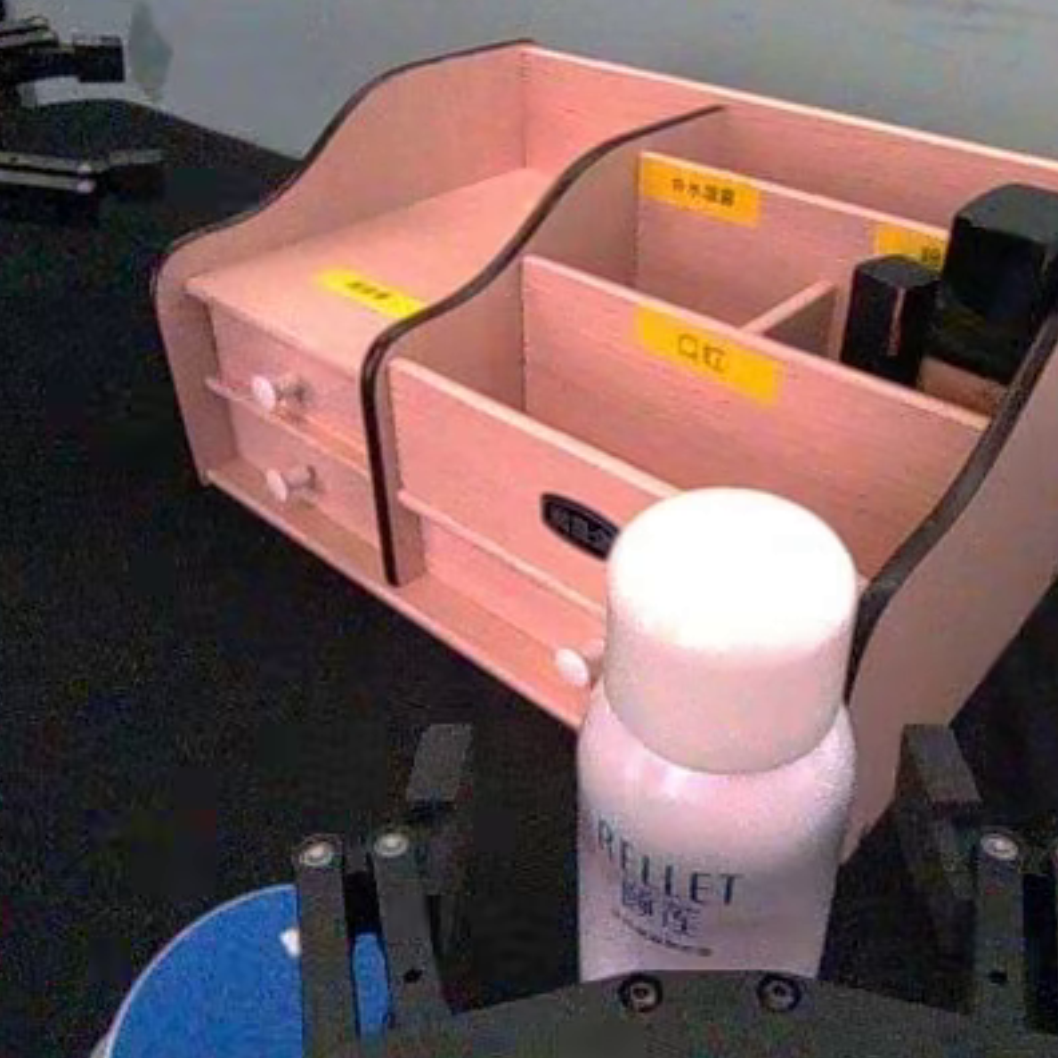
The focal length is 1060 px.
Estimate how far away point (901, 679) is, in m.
0.25
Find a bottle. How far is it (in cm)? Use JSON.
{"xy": [717, 757], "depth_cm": 14.4}
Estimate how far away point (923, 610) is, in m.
0.24
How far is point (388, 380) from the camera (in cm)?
30.9
